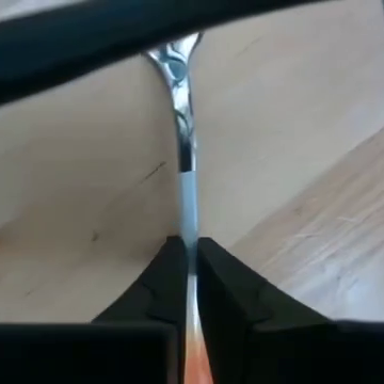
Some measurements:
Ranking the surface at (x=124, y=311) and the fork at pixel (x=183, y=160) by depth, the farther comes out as the fork at pixel (x=183, y=160).
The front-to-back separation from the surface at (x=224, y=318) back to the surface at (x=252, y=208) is 5 centimeters.
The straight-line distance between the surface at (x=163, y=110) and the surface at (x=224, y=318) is 6 centimeters.
